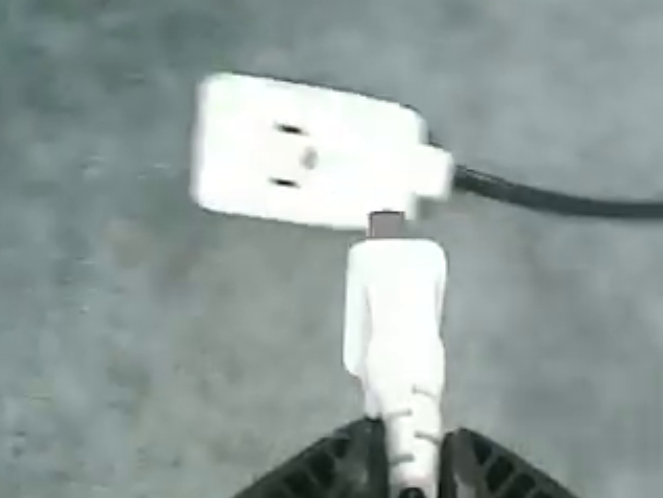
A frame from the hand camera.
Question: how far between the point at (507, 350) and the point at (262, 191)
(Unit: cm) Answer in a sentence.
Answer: A straight line from the point at (507, 350) to the point at (262, 191) would be 8.1 centimeters long.

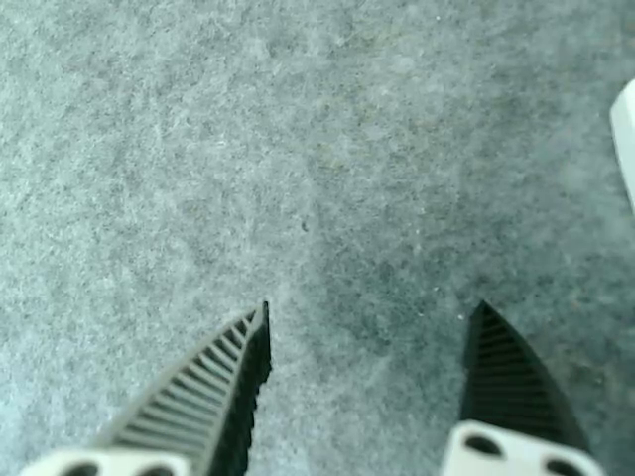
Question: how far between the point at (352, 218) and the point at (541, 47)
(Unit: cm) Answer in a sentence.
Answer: A straight line from the point at (352, 218) to the point at (541, 47) would be 8.0 centimeters long.

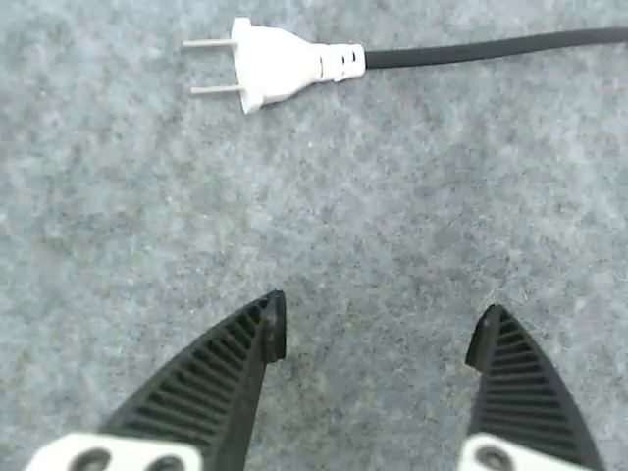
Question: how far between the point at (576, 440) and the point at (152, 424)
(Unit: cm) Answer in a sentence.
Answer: A straight line from the point at (576, 440) to the point at (152, 424) would be 7.8 centimeters long.

